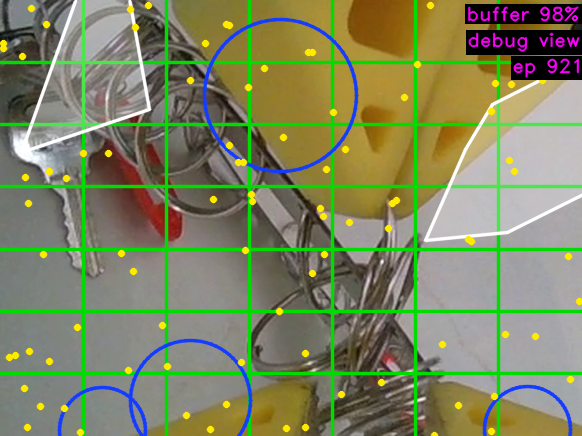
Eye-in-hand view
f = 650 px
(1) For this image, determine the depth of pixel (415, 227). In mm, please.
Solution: 296
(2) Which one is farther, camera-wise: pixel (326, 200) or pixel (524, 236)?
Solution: pixel (524, 236)
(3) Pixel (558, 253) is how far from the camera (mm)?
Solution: 386
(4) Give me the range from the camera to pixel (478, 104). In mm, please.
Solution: 83
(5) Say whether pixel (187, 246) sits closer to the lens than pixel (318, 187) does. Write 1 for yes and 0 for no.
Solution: 0
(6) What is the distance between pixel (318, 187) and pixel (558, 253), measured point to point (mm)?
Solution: 337
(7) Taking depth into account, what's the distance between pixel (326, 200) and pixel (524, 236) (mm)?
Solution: 304
